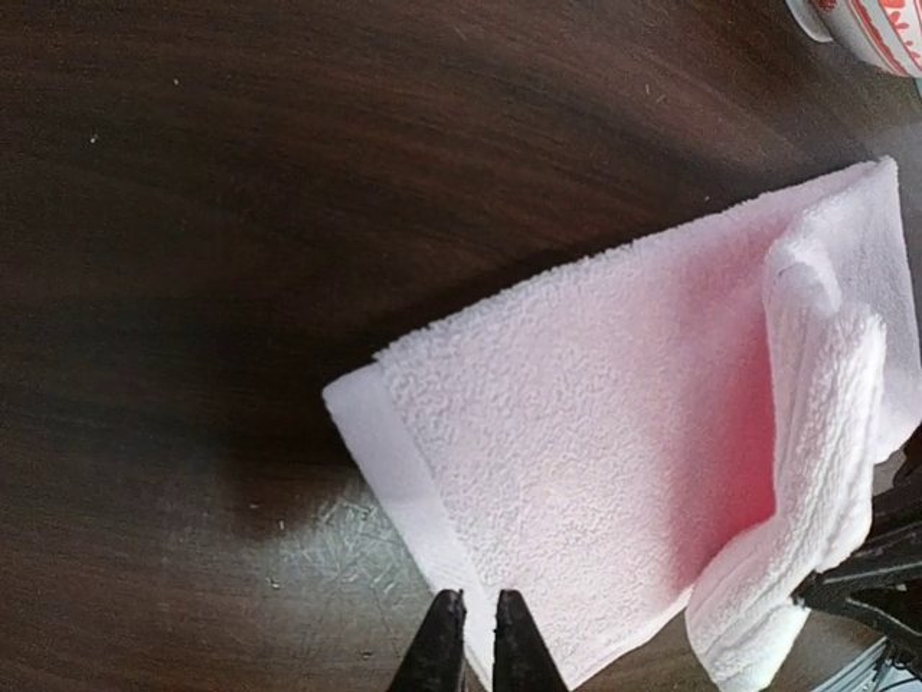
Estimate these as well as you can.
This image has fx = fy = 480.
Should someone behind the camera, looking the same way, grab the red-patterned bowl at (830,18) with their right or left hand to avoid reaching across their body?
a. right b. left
a
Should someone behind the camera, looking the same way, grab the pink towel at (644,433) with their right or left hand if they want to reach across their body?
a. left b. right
a
